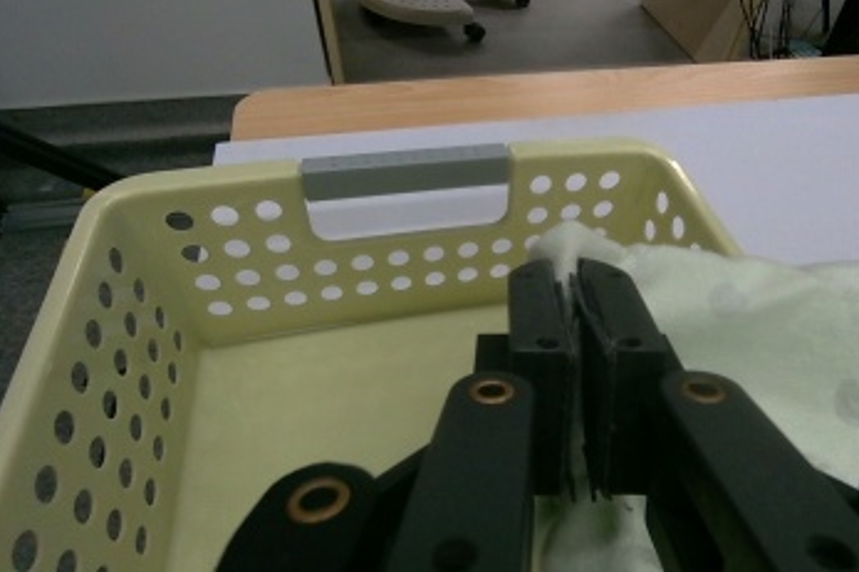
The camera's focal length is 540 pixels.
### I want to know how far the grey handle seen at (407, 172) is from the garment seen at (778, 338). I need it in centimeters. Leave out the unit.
14.6

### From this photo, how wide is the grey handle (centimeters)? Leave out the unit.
1.5

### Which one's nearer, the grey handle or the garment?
garment

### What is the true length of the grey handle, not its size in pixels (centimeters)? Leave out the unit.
7.7

